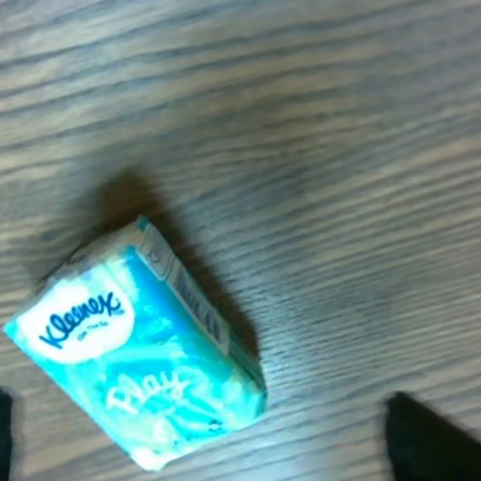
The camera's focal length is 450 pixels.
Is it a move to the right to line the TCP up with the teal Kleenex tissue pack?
no
